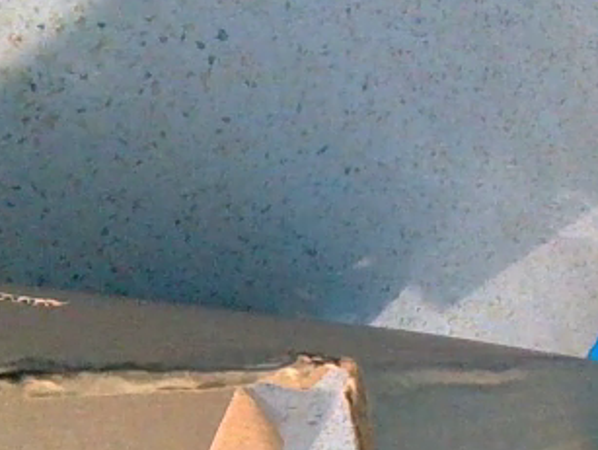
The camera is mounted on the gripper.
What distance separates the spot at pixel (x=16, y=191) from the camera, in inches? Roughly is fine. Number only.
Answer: 9
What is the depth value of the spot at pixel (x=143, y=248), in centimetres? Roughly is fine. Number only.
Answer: 27
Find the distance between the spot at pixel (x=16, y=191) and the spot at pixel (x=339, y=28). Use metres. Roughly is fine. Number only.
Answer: 0.14
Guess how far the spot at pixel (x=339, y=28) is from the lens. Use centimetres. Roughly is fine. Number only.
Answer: 30
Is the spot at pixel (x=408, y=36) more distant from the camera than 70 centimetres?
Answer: No.
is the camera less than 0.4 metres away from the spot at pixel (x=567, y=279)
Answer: No.
